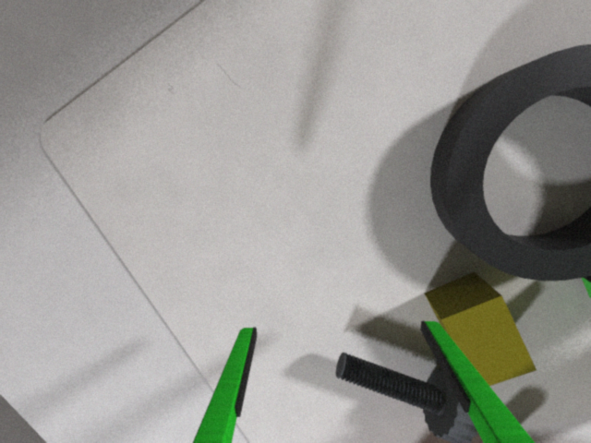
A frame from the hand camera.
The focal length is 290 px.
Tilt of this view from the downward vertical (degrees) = 16
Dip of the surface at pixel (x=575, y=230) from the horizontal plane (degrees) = 90
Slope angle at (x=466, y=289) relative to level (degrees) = 90
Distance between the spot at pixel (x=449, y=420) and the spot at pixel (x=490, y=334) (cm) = 6
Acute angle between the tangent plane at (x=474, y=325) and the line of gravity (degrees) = 90
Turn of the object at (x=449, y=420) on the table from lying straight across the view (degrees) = 19
